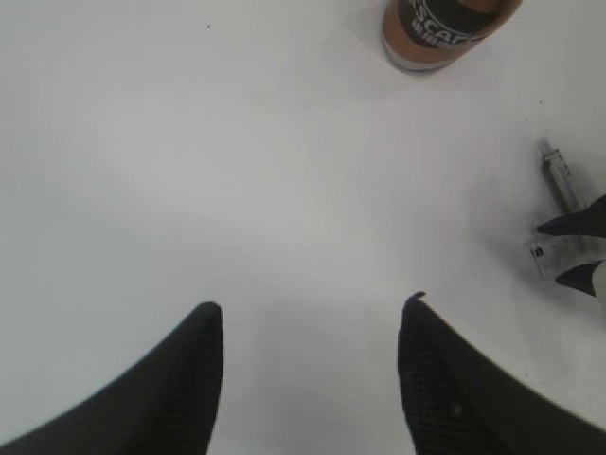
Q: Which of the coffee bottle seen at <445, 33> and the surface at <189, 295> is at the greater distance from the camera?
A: the surface at <189, 295>
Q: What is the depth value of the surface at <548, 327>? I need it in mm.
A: approximately 331 millimetres
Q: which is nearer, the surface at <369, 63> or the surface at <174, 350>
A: the surface at <174, 350>
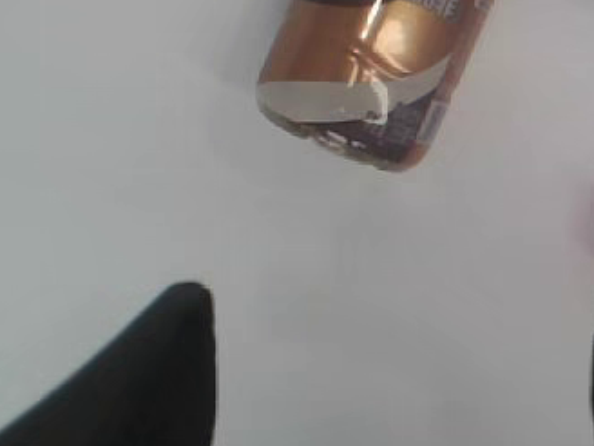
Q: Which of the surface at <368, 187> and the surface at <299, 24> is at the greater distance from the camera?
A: the surface at <368, 187>
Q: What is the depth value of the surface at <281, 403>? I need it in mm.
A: approximately 336 millimetres
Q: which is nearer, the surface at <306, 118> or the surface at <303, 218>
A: the surface at <306, 118>
